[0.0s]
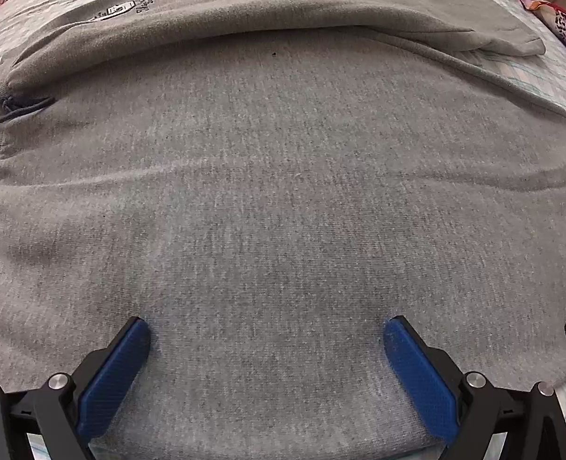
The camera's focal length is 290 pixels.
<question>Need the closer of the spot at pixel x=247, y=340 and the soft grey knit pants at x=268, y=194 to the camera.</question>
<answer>The spot at pixel x=247, y=340</answer>
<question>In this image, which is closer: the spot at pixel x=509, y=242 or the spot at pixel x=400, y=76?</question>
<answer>The spot at pixel x=509, y=242</answer>
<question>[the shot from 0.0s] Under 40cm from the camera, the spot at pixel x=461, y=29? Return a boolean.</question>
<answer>True</answer>
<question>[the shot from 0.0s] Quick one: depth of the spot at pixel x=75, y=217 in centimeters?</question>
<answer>Approx. 11.6cm</answer>
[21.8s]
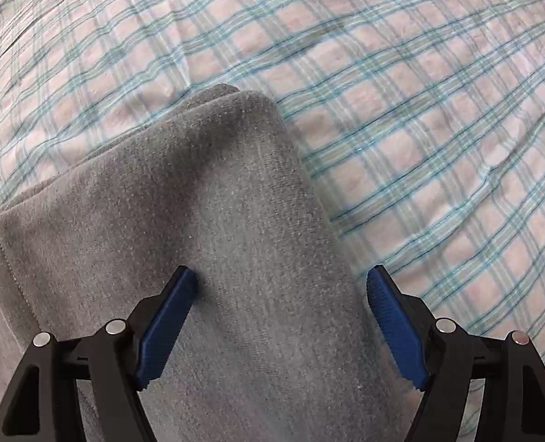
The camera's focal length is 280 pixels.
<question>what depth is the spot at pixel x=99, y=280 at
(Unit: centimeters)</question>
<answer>Approx. 11.1cm</answer>
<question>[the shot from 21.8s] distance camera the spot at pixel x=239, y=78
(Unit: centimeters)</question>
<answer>Approx. 14.0cm</answer>
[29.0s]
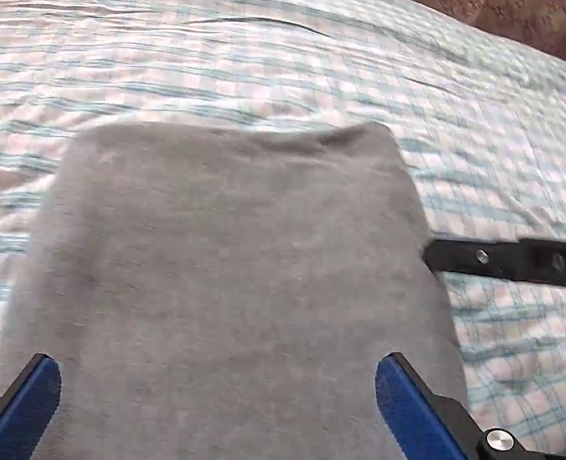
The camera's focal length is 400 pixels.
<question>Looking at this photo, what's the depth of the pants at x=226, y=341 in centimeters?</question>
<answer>Approx. 17.1cm</answer>
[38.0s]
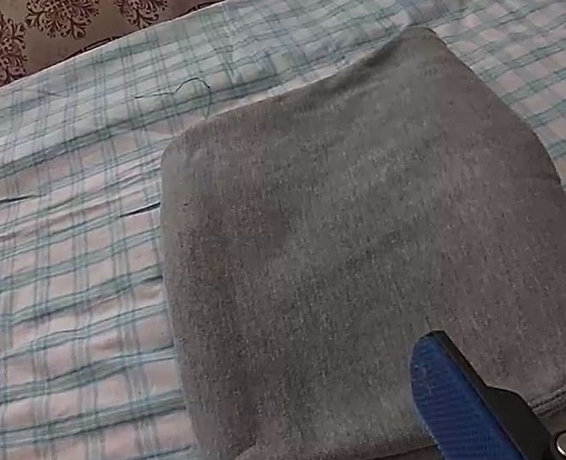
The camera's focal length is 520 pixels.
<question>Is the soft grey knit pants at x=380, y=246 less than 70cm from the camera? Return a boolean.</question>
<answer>True</answer>
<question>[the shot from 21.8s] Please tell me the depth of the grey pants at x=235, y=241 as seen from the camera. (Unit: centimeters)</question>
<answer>Approx. 11.1cm</answer>
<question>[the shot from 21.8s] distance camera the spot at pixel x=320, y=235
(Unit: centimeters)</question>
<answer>Approx. 10.9cm</answer>
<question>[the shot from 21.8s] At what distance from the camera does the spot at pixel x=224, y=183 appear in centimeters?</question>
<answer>Approx. 11.2cm</answer>
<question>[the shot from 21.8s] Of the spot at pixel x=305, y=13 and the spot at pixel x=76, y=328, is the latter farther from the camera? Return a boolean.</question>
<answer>False</answer>
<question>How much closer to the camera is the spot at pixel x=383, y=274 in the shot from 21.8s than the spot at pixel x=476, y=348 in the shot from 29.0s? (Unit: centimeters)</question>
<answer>15.9cm</answer>
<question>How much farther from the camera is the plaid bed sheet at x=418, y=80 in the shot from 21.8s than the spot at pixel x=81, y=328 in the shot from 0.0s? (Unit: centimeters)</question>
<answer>4.4cm</answer>
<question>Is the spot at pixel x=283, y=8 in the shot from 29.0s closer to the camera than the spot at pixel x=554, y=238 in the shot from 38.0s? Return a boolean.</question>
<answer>False</answer>
